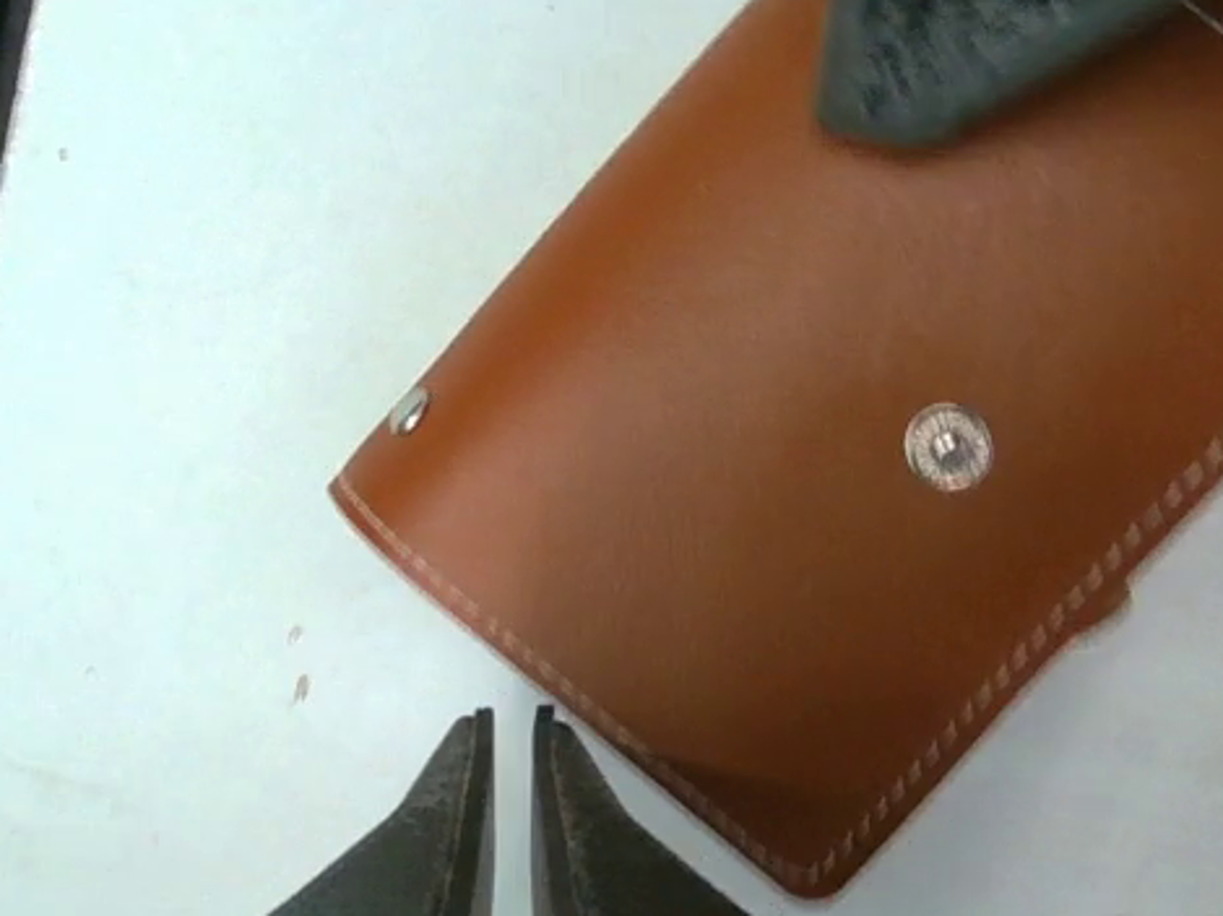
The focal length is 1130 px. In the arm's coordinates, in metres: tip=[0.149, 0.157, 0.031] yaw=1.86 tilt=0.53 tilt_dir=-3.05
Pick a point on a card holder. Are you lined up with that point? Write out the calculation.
Card holder: pixel (906, 428)
Going straight down, the gripper lands at: (492, 663)
Offset right in the picture ≈ 0.043 m
Offset up in the picture ≈ 0.044 m
Picture right, in the arm's axes = (cos(yaw), sin(yaw)) = (cos(1.86), sin(1.86)) = (-0.285, 0.958)
Picture up, in the arm's axes = (-sin(yaw), cos(yaw)) = (-0.958, -0.285)
Move = offset right × picture right + offset up × picture up = 0.043 × (-0.285, 0.958) + 0.044 × (-0.958, -0.285) = (-0.054, 0.029) m
Target = tip + move = (0.149, 0.157) + (-0.054, 0.029) = (0.095, 0.186) m
Length of the move = √((-0.054)² + 0.029²) = 0.061 m
Lined up (within 0.02 m)? 0.061 ≥ 0.02, so no
